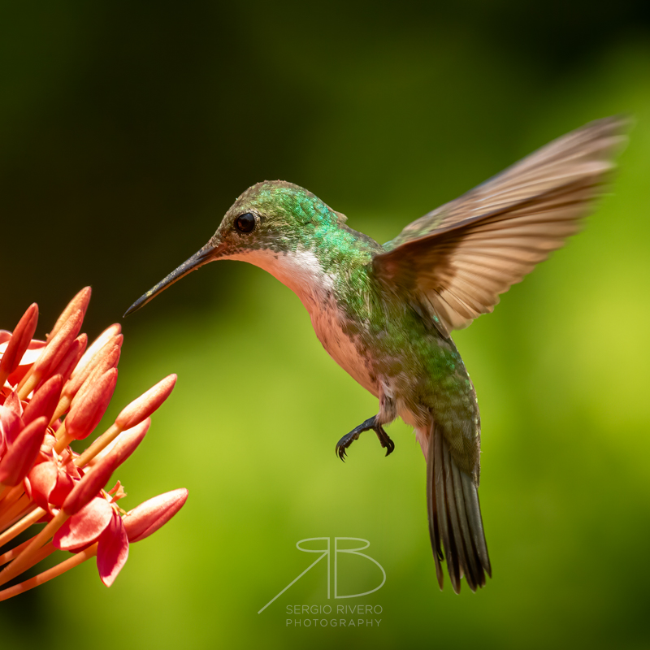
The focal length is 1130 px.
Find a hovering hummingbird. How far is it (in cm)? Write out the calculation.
Location: (421, 305)
Opposite edges: (441, 585), (449, 203)
Size in the image = √((449 - 441)² + (585 - 203)²) = 382 px
Actual size ≈ 6.3 cm
Distance from the camera = focal length × actual size / size in the image = 1130 × 6.3 / 382 = 18.6 cm
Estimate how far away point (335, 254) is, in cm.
18.8
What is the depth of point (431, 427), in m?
0.202
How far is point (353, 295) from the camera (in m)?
0.187
